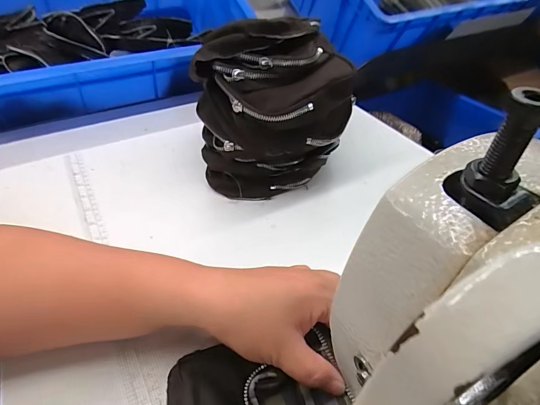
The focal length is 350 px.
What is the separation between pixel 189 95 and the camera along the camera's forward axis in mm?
610

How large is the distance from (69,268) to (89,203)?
17.7 cm

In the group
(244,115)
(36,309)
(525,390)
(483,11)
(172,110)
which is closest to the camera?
(525,390)

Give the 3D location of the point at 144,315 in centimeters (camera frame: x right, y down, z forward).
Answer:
(-8.7, 7.9, 24.5)

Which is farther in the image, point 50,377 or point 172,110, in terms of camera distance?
point 172,110

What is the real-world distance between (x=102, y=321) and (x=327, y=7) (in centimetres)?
89.2

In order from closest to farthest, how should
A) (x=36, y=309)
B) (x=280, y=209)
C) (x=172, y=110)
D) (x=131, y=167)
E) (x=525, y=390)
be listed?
(x=525, y=390)
(x=36, y=309)
(x=280, y=209)
(x=131, y=167)
(x=172, y=110)

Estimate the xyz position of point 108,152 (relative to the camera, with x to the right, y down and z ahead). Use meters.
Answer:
(-0.220, -0.068, 0.480)

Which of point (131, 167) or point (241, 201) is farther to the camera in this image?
point (131, 167)

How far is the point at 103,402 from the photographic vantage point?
251mm

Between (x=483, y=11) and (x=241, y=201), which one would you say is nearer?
(x=241, y=201)

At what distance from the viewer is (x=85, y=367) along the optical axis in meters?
0.269

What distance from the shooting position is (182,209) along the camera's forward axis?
406 mm

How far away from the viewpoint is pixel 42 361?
0.884ft

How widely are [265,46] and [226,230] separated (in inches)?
8.06

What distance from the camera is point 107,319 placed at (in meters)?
0.246

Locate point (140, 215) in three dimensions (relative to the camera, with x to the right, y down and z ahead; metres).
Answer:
(-0.146, 0.015, 0.396)

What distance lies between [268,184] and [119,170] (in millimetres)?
195

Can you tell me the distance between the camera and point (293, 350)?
0.238 meters

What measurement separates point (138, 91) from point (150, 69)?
0.146ft

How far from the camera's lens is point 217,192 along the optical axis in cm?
42.1

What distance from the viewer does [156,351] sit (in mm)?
279

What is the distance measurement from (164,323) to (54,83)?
1.414ft
